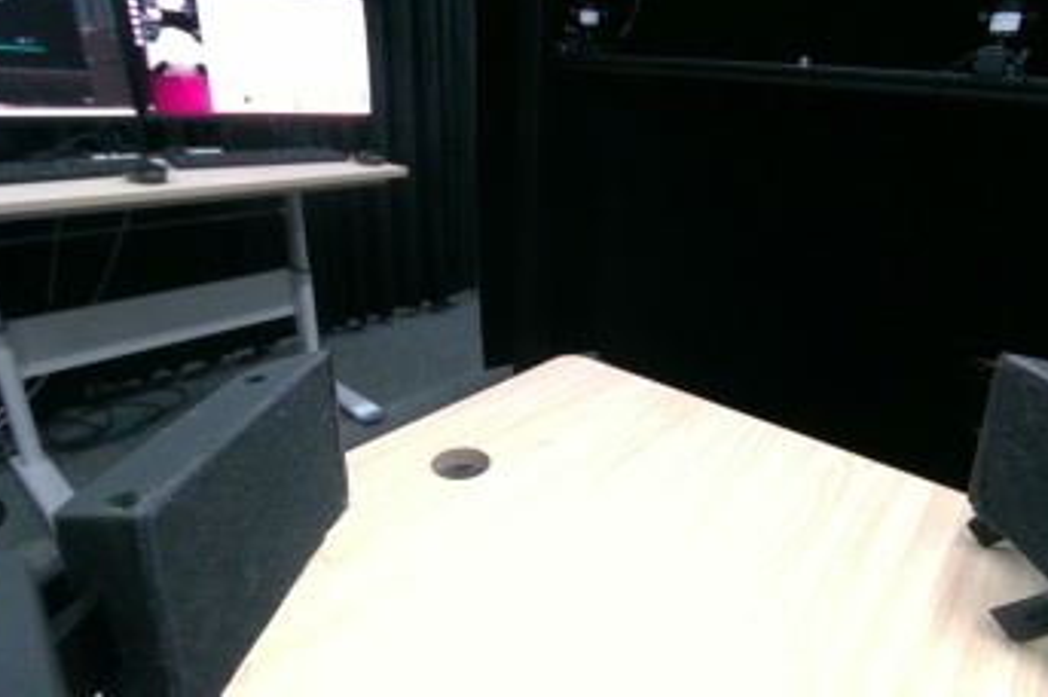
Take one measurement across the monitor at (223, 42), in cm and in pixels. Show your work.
Physical size ≈ 60.0 cm
Edges: (132, 42), (365, 42)
Size in pixels = 365 - 132 = 233 px
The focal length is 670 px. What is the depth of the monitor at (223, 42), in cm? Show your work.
Depth = focal length · physical size / size in pixels = 670 · 60.0 / 233 = 172.5 cm
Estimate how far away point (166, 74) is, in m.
1.68
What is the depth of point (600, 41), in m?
1.63
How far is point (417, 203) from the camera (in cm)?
268.1
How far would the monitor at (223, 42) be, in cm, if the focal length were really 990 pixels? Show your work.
Depth = focal length · physical size / size in pixels = 990 · 60.0 / 233 = 254.9 cm
